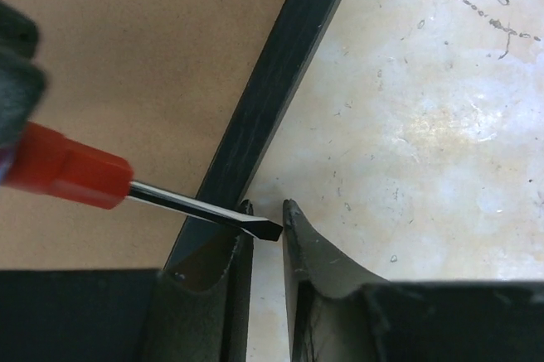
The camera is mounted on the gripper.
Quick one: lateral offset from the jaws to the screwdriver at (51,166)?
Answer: 3.9 cm left
